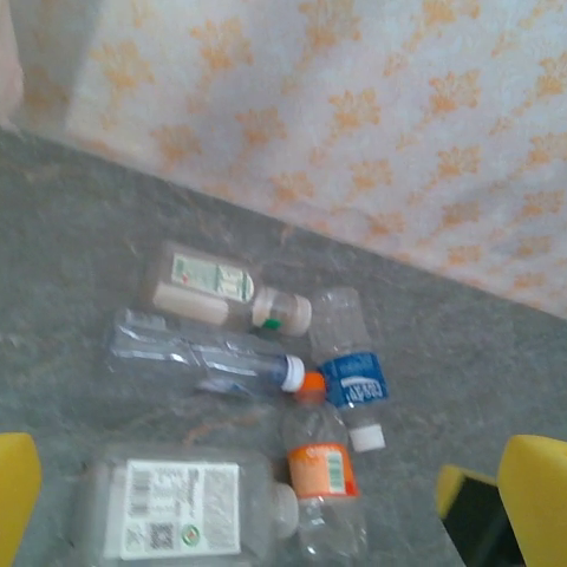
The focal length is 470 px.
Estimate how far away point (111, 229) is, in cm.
45.5
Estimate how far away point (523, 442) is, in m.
0.09
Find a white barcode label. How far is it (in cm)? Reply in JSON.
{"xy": [180, 504], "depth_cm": 32.4}
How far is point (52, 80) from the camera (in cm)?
43.6
